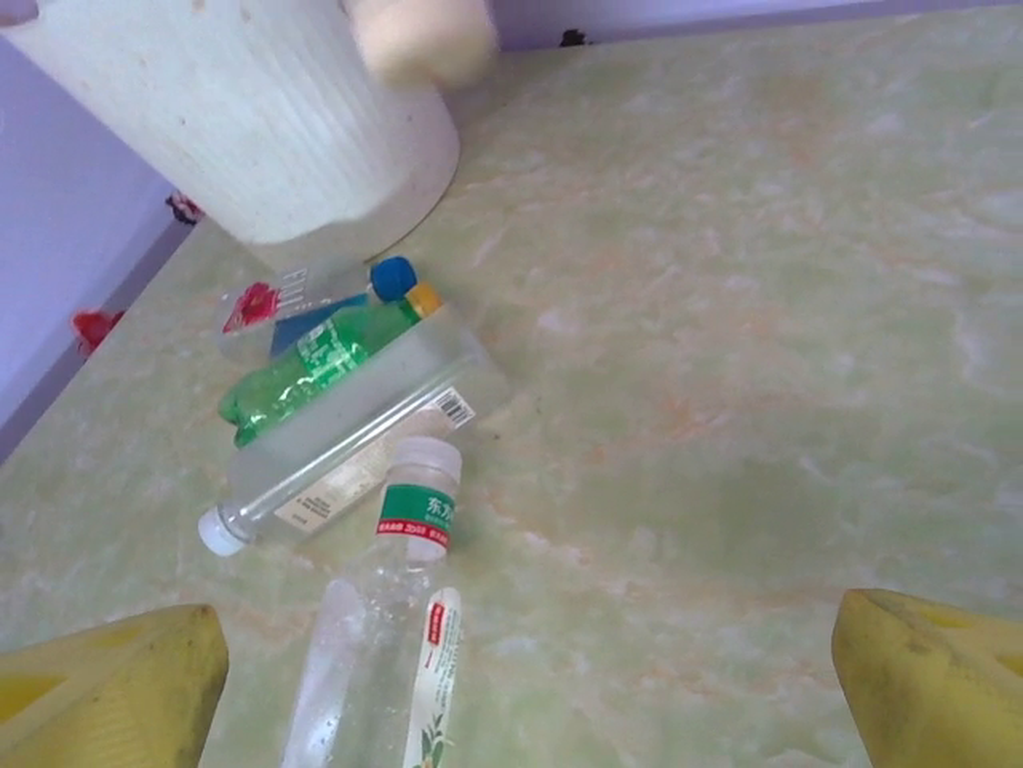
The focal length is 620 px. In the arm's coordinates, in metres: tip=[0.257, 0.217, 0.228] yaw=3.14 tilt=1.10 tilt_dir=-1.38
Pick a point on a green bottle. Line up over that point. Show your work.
Green bottle: at (354, 335)
Spot straight below the gripper: (720, 759)
Error right in the picture ≈ -0.171 m
Error up in the picture ≈ 0.237 m
Picture right, in the arm's axes = (cos(yaw), sin(yaw)) = (cos(3.14), sin(3.14)) = (-1.000, 0.002)
Picture up, in the arm's axes = (-sin(yaw), cos(yaw)) = (-0.002, -1.000)
Move = error right · picture right + error up · picture up = -0.171 · (-1.000, 0.002) + 0.237 · (-0.002, -1.000) = (0.171, -0.237) m
Target = tip + move = (0.257, 0.217) + (0.171, -0.237) = (0.428, -0.020) m
Length of the move = √(0.171² + (-0.237)²) = 0.292 m
Already lined up (within 0.02 m)? 0.292 ≥ 0.02, so no
